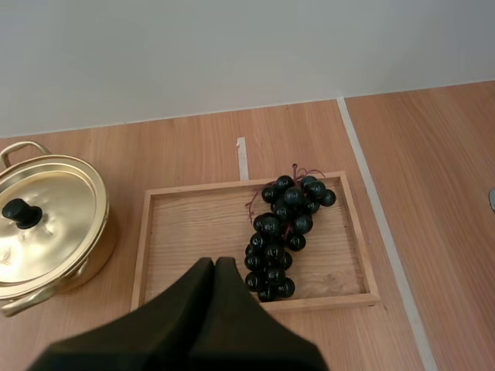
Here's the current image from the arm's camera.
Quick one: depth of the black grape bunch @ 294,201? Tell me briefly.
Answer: It's about 31.9 cm away.
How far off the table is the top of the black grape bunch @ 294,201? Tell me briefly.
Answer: Its top is 7.0 cm up.
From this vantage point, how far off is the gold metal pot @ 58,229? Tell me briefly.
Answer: Its depth is about 31.9 cm.
